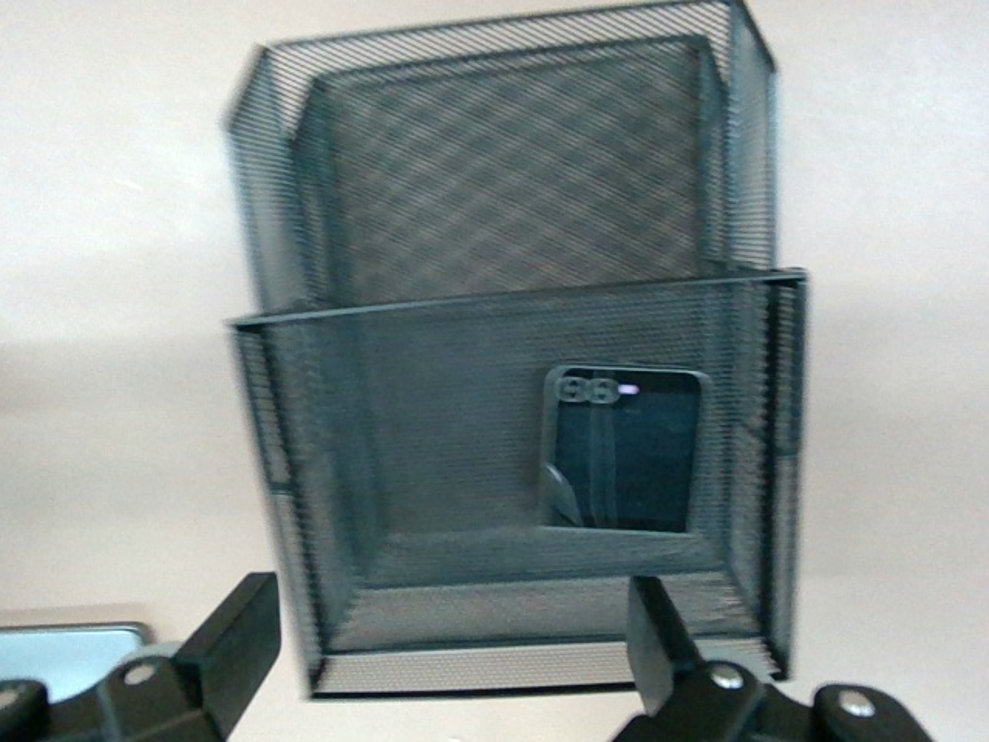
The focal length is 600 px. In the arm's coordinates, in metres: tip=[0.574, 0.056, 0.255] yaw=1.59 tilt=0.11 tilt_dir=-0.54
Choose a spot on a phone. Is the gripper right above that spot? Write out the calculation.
Phone: pixel (620, 424)
Where the gripper would land: (500, 383)
Offset right in the picture ~ 0.063 m
Offset up in the picture ~ 0.008 m (measured in the arm's xy plane; from this camera angle, the point appears below the landing spot)
Picture right, in the arm's axes = (cos(yaw), sin(yaw)) = (cos(1.59), sin(1.59)) = (-0.019, 1.000)
Picture up, in the arm's axes = (-sin(yaw), cos(yaw)) = (-1.000, -0.019)
Move = offset right * picture right + offset up * picture up = 0.063 * (-0.019, 1.000) + 0.008 * (-1.000, -0.019) = (-0.009, 0.063) m
New position = tip + move = (0.574, 0.056) + (-0.009, 0.063) = (0.565, 0.119) m
Distance to move = sqrt((-0.009)**2 + 0.063**2) = 0.064 m
Lined up (within 0.02 m)? 0.064 >= 0.02, so no
